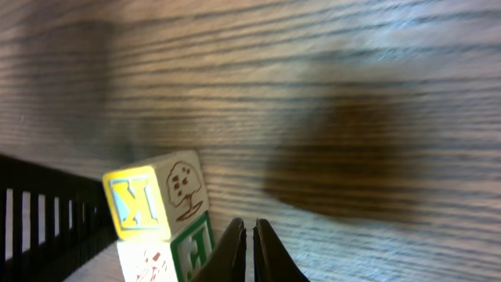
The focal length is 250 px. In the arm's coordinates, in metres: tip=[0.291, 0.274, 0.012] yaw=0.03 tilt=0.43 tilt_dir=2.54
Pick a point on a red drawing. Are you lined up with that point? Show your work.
Red drawing: pixel (183, 179)
Going straight down, the gripper lands at: (264, 209)
Gap right in the image ≈ -0.032 m
Gap up in the image ≈ 0.015 m
Image right, in the arm's axes = (cos(yaw), sin(yaw)) = (cos(0.03), sin(0.03)) = (1.000, 0.030)
Image up, in the arm's axes = (-sin(yaw), cos(yaw)) = (-0.030, 1.000)
Move = gap right × image right + gap up × image up = -0.032 × (1.000, 0.030) + 0.015 × (-0.030, 1.000) = (-0.032, 0.014) m
New position = tip + move = (0.291, 0.274) + (-0.032, 0.014) = (0.259, 0.288) m
Length of the move = √((-0.032)² + 0.014²) = 0.035 m
Lined up (within 0.02 m)? 0.035 ≥ 0.02, so no
